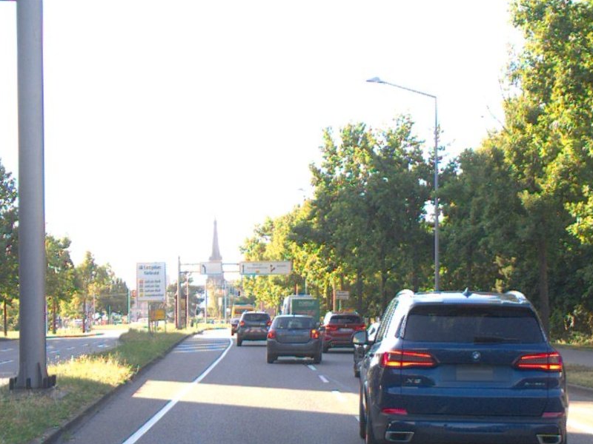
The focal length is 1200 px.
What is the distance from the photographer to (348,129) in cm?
7196

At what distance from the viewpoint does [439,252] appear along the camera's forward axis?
169 feet

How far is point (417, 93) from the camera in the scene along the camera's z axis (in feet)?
156

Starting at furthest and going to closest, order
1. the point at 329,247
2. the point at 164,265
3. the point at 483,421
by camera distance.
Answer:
1. the point at 329,247
2. the point at 164,265
3. the point at 483,421

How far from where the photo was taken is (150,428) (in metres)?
15.7

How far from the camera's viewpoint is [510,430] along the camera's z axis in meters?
10.4

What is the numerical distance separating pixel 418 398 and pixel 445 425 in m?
0.34

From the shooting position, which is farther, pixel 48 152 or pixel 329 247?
pixel 329 247

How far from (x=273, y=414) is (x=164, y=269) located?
4610 centimetres

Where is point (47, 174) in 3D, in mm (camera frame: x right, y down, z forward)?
(-3830, -700, 18389)

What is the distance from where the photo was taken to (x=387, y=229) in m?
52.3

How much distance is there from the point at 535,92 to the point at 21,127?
9026mm

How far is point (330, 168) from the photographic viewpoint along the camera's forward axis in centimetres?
7112

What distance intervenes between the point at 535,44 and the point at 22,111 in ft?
28.8

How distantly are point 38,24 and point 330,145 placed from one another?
52.8 metres

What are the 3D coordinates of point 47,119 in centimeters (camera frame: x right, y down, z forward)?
(-381, -150, 1843)

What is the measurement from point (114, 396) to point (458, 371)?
1124cm

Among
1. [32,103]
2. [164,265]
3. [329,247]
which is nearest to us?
[32,103]

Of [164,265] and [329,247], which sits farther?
[329,247]

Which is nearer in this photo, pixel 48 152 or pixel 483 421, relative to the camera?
pixel 483 421

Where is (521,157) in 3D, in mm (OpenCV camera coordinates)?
(5670, -1527, 30459)

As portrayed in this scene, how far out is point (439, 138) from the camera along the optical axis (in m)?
51.3

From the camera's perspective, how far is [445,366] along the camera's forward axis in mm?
10561
